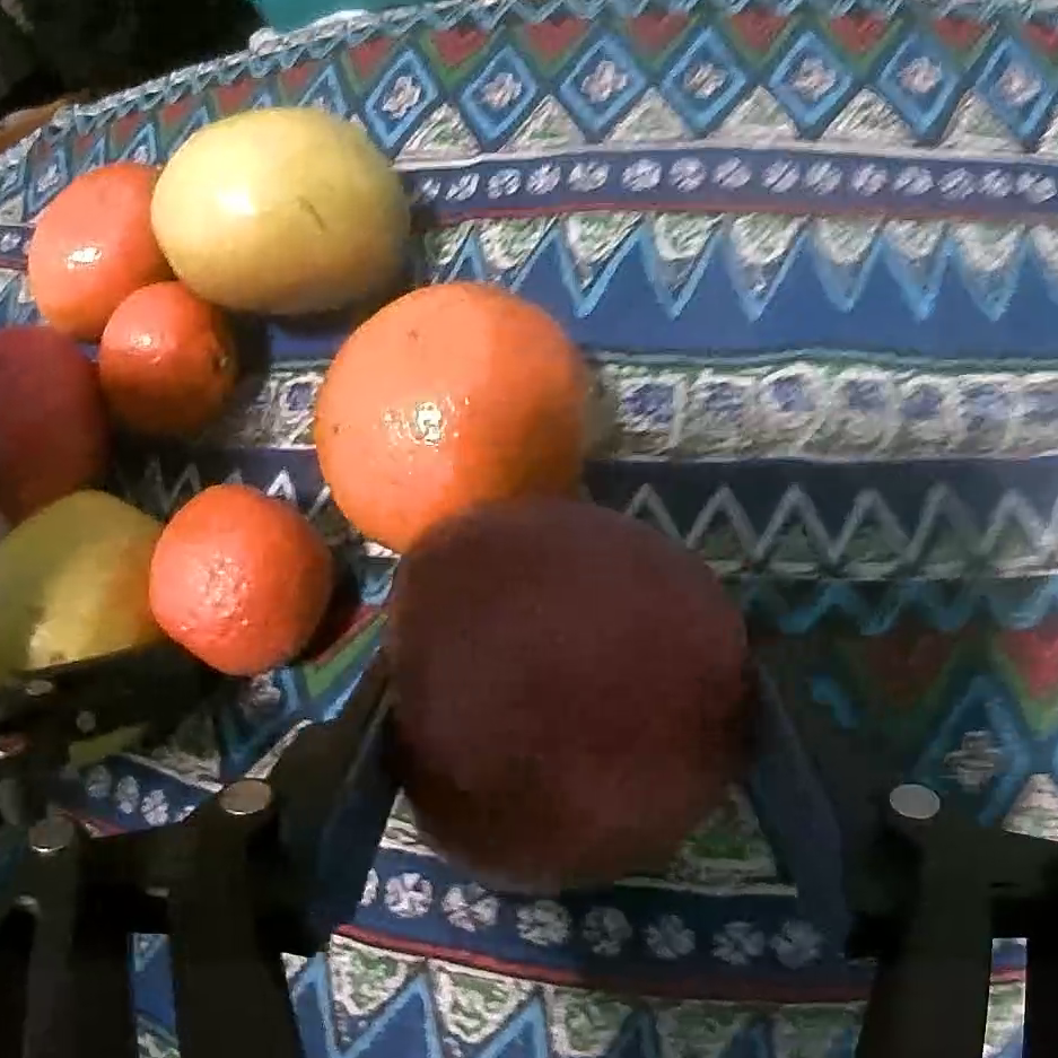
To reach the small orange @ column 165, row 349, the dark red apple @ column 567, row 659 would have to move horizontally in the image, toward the left.
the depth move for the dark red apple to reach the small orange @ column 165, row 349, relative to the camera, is farther
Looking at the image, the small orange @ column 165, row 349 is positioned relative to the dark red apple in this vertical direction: up.
